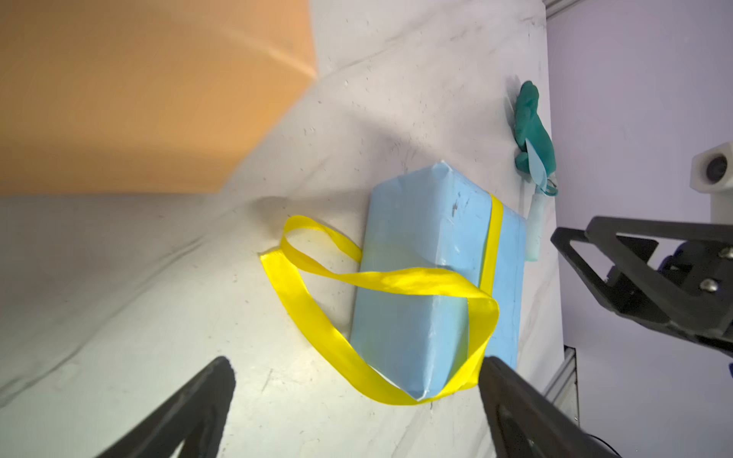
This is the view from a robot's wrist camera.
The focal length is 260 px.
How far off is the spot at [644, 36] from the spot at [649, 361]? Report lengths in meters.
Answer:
~0.590 m
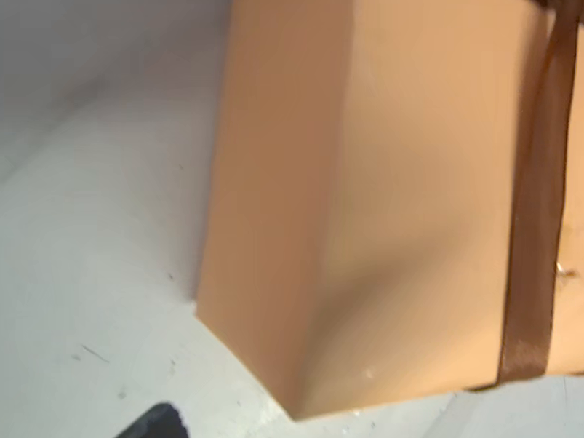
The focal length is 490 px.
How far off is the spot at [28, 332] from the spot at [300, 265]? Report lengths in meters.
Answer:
~0.144 m
